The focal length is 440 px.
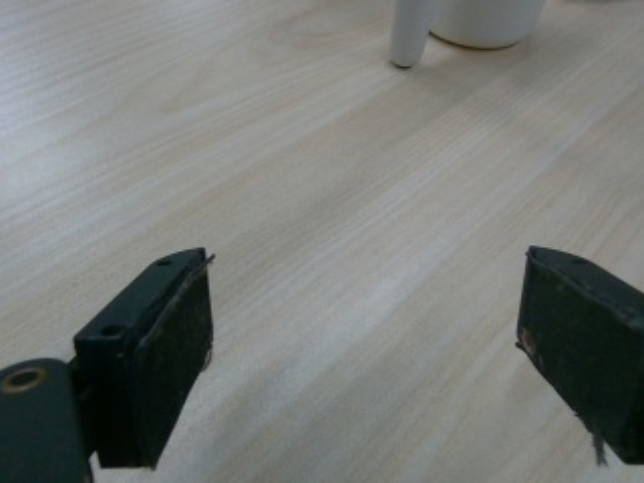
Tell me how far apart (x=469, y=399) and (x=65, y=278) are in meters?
0.133

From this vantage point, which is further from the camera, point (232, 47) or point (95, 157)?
point (232, 47)

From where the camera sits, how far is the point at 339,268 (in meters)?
0.151

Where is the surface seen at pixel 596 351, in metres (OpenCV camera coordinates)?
(0.047, 0.019, 0.072)

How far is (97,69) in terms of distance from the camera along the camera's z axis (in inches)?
8.32

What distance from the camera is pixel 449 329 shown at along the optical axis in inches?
5.49

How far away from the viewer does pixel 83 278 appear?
0.144 m

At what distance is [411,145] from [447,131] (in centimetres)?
2.1

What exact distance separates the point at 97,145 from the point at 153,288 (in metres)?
0.129

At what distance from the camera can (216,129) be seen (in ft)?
0.623

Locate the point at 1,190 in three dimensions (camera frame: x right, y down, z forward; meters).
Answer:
(-0.120, -0.019, 0.165)

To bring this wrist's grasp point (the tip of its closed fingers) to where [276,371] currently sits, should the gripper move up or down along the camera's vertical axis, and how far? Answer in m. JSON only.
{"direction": "down", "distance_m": 0.031}

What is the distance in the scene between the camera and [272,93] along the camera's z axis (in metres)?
0.207

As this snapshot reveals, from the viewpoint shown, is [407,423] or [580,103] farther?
[580,103]

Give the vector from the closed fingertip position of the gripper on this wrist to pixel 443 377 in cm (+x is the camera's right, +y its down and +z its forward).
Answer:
(2.4, 3.3, 1.7)

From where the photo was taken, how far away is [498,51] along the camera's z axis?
0.784 feet

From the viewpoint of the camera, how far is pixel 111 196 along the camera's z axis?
16.5 cm

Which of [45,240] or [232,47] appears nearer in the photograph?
[45,240]

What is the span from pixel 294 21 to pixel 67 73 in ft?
0.395

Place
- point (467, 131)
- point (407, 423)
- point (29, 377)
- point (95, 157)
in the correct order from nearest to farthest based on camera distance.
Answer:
point (29, 377), point (407, 423), point (95, 157), point (467, 131)

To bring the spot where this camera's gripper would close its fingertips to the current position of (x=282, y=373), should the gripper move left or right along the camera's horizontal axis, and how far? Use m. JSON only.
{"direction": "left", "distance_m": 0.024}

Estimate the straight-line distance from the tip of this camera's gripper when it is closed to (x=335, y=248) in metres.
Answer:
0.044

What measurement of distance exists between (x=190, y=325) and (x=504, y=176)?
0.147 metres

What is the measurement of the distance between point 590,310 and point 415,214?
97 millimetres

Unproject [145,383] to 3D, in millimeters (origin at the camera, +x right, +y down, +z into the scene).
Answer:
(-27, 22, 68)

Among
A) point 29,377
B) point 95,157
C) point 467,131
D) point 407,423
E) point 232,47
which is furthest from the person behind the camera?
point 232,47

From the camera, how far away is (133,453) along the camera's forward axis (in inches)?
2.67
